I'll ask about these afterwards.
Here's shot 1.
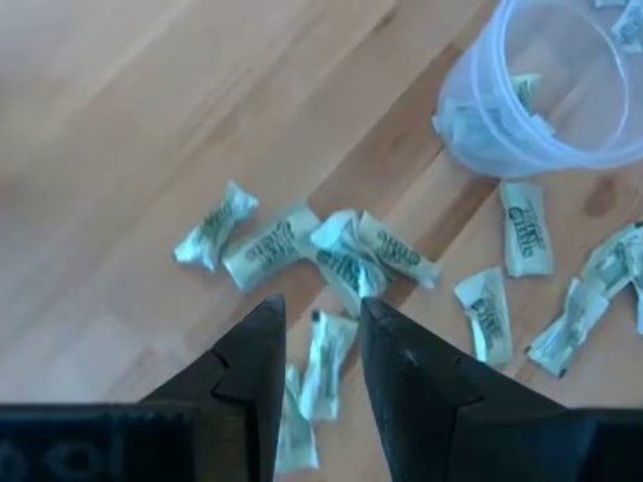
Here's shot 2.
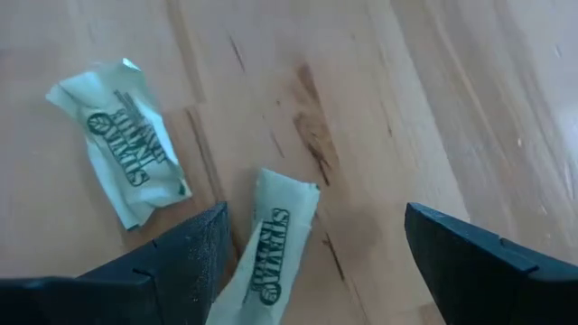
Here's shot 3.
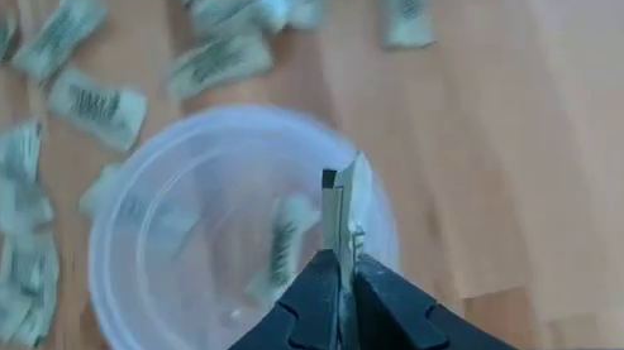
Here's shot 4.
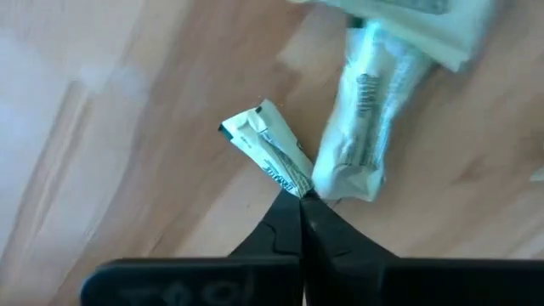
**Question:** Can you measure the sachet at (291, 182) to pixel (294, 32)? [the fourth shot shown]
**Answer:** Roughly 1.8 in in a straight line.

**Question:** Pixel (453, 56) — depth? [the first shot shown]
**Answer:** 11.9 in.

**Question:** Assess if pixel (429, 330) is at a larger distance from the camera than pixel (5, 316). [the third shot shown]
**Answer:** no

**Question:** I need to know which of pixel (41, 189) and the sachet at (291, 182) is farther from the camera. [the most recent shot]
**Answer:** It would be pixel (41, 189).

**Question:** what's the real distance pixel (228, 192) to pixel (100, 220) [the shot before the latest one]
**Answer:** 3.7 in or so.

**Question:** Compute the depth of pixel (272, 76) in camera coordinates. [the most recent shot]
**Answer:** 3.3 in.

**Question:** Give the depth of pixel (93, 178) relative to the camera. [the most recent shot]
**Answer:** That's 4.2 in.

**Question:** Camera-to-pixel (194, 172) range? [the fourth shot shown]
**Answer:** Looks like 4.0 in.

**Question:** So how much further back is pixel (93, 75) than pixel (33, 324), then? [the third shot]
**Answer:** Approximately 1.3 in.

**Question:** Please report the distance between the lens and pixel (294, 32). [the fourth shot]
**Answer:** Pixel (294, 32) sits about 3.1 in away.

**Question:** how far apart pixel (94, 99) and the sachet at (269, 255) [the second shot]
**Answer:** Close to 3.5 in.

